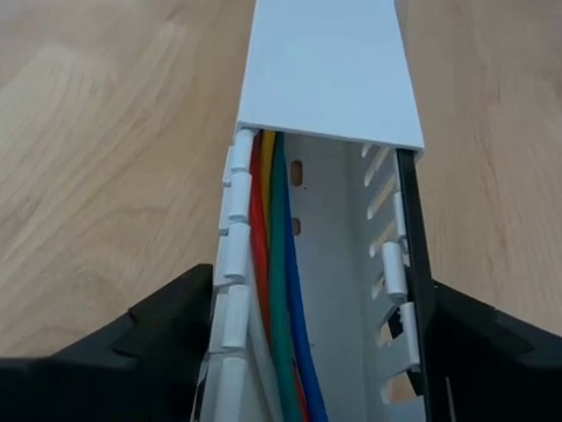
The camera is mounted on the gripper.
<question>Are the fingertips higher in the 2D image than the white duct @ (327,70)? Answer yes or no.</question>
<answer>no</answer>
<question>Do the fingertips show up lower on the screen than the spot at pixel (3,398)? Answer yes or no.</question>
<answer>no</answer>
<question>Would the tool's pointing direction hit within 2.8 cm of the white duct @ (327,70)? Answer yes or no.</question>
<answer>no</answer>
